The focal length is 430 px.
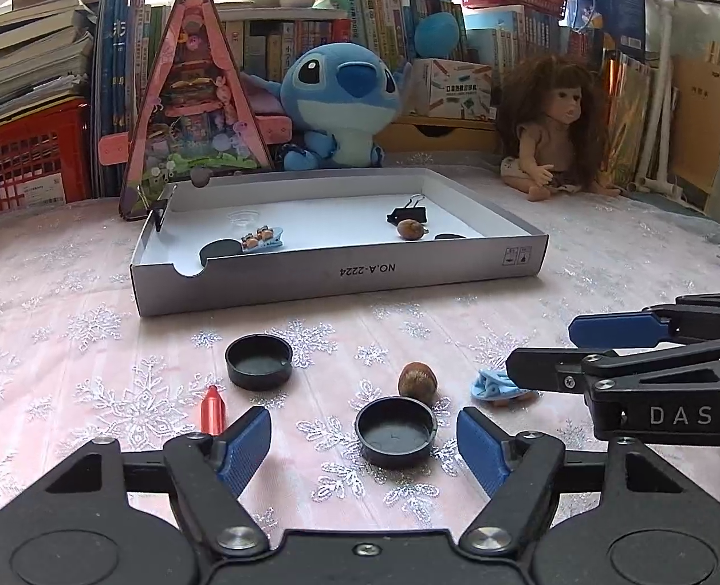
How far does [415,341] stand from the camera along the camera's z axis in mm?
240

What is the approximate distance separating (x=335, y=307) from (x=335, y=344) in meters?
0.04

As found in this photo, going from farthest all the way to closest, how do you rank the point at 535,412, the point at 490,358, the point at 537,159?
1. the point at 537,159
2. the point at 490,358
3. the point at 535,412

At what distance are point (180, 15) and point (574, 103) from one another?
0.55 m

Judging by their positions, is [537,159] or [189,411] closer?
[189,411]

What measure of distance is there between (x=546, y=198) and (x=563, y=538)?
59.1 cm

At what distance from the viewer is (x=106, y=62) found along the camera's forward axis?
16.17 inches

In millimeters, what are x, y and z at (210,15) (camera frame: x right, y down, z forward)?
(-153, -285, 350)

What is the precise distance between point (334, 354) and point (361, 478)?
0.08 meters

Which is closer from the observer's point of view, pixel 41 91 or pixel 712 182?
pixel 41 91

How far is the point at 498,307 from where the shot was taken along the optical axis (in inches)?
11.07

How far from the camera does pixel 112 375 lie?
0.20 m

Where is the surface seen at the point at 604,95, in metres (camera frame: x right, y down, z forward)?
(0.482, -0.399, 0.684)

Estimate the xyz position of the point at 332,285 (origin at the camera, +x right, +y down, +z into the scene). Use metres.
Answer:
(-0.018, -0.004, 0.273)

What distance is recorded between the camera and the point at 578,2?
0.66 meters

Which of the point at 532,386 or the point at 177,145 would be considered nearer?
the point at 532,386

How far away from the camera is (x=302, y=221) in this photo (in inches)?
15.84

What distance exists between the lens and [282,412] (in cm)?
18.8

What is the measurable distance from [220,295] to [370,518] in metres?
0.16

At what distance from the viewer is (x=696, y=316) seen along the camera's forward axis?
16.4 cm

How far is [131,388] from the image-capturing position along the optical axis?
0.19m

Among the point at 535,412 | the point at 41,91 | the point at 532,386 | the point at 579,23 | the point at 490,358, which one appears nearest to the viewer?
the point at 532,386

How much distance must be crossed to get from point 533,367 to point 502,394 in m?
0.03
